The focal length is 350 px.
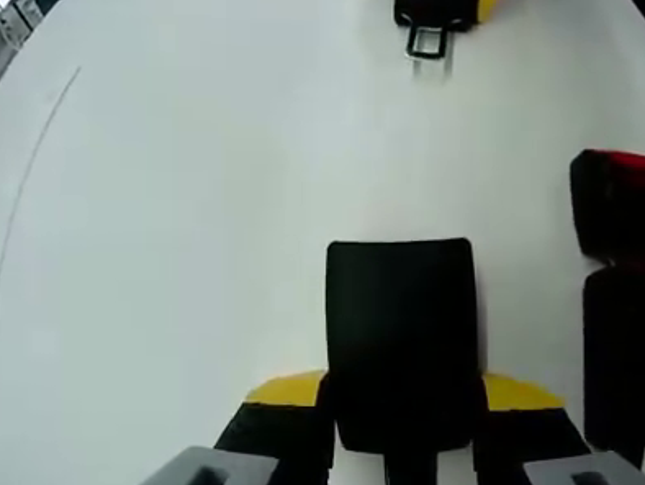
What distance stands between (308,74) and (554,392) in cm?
20.2

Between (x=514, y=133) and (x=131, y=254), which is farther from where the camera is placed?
(x=131, y=254)

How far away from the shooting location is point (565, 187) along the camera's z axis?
0.420 feet

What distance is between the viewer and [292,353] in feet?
0.456

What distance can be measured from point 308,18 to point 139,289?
197 millimetres

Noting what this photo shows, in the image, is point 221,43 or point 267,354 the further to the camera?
point 221,43

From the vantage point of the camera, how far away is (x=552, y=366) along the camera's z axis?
4.33 inches

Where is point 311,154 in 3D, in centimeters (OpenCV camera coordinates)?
(-0.6, -4.2, 16.4)

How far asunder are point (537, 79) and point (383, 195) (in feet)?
0.369

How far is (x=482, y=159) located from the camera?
14.2cm

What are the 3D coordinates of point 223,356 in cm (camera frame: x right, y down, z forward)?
(-4.6, 5.1, 14.6)

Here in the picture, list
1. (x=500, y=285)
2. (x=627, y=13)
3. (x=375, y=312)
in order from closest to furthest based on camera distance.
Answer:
(x=375, y=312) < (x=500, y=285) < (x=627, y=13)

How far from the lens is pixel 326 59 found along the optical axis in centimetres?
18.3

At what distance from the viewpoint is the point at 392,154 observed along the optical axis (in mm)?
154

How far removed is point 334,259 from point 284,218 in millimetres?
55

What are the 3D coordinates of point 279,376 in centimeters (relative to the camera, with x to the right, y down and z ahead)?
(-2.0, 5.6, 13.7)

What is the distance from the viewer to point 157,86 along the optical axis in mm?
217

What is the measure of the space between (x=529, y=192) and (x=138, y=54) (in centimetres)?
31.7

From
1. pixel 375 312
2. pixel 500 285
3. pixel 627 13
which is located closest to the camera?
pixel 375 312

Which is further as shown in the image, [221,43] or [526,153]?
[221,43]

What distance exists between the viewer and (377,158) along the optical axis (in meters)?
0.155

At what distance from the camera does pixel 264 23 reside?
210 mm

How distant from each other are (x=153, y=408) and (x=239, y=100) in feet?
0.572
